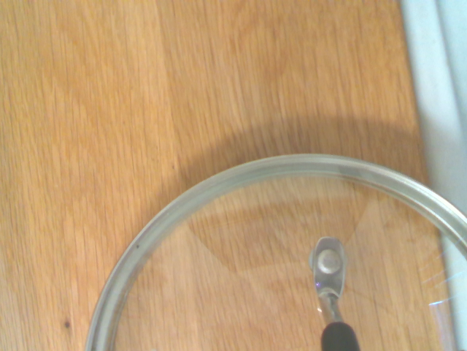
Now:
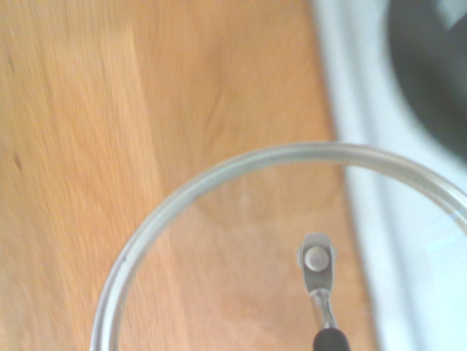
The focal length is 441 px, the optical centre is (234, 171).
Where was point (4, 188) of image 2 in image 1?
out of view
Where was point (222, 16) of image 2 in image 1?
out of view
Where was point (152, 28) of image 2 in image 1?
out of view
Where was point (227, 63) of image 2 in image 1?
out of view
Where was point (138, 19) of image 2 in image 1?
out of view
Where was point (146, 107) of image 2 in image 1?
out of view
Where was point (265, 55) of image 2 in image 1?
out of view
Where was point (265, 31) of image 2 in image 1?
out of view
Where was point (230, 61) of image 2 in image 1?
out of view
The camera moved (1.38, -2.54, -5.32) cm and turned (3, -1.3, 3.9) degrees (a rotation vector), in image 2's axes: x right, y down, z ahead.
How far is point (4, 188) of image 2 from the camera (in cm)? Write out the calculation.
Same point in image 1: out of view, so can't triangulate
Estimated depth: about 22.4 cm
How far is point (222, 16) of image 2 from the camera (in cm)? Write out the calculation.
Same point in image 1: out of view, so can't triangulate
Estimated depth: about 22.8 cm
